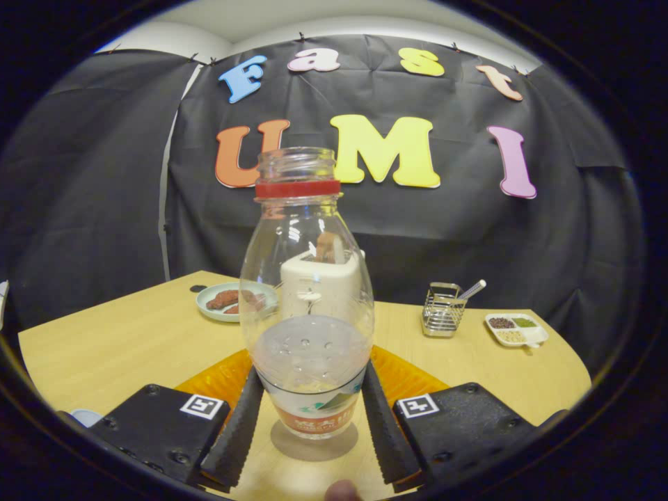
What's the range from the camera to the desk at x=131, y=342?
Close to 275 mm.
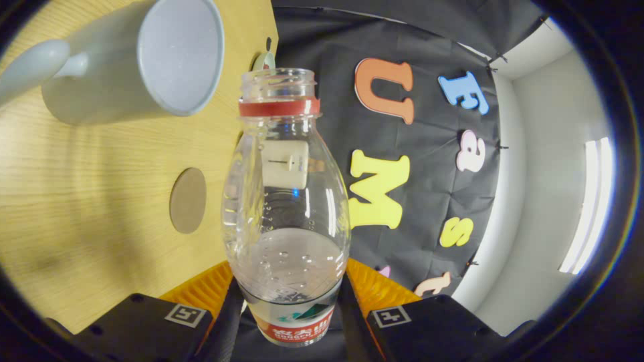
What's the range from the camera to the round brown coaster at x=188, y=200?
Close to 307 mm.
